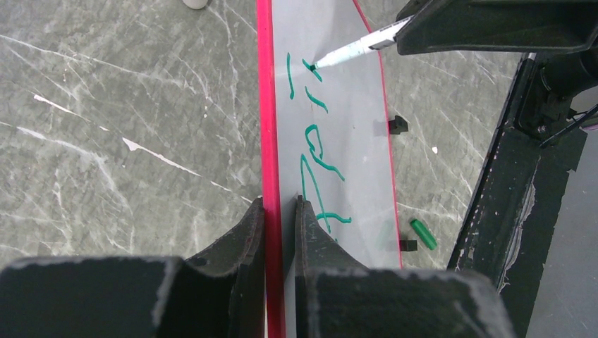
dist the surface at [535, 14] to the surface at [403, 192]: 278 millimetres.
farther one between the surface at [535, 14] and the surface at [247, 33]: The surface at [247, 33].
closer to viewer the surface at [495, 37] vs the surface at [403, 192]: The surface at [495, 37].
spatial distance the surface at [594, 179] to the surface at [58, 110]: 719 millimetres.
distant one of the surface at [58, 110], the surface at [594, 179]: The surface at [594, 179].
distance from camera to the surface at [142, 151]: 354 millimetres.
